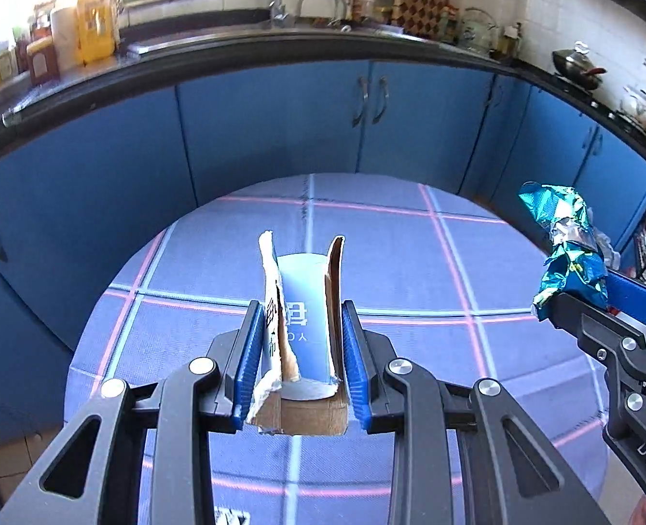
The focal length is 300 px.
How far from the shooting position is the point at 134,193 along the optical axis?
1.156 ft

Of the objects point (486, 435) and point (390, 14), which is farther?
point (390, 14)

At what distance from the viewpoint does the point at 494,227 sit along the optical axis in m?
0.371

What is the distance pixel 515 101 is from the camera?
3.484 ft

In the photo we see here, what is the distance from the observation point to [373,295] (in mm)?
280

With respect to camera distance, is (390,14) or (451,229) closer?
(451,229)

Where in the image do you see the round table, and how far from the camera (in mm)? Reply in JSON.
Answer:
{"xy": [398, 269], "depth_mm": 305}

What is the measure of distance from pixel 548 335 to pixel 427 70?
2.068 ft

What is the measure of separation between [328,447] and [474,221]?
0.336m

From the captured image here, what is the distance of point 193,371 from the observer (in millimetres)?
73

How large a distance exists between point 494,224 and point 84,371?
514 mm

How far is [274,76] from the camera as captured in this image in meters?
0.379

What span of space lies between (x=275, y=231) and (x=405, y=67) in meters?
0.499

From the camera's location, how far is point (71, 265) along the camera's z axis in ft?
1.103

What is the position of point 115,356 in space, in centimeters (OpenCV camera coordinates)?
(-17.8, 8.6, 20.4)

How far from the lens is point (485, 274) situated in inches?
12.24

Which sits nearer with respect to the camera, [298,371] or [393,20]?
[298,371]

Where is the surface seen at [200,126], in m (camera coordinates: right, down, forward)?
(-0.170, -0.190, 0.362)
